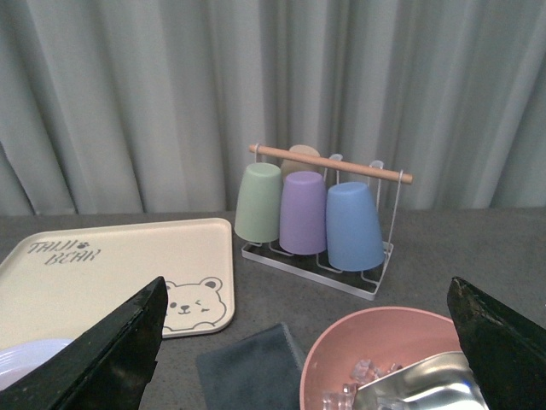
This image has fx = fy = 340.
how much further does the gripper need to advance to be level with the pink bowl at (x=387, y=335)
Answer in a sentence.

The forward distance from the fingertips along the gripper's axis to the pink bowl at (x=387, y=335) is 16 centimetres.

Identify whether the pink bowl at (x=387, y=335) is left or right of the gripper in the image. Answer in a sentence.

Relative to the gripper, the pink bowl at (x=387, y=335) is on the right.

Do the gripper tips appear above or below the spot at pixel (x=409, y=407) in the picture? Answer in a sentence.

The gripper tips appear above the spot at pixel (x=409, y=407) in the picture.

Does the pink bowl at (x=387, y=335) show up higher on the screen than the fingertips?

No.

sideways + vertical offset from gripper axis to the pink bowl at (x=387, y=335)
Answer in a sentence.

To line the gripper up with the pink bowl at (x=387, y=335) in its own frame, it should move 11 centimetres right and 22 centimetres down.

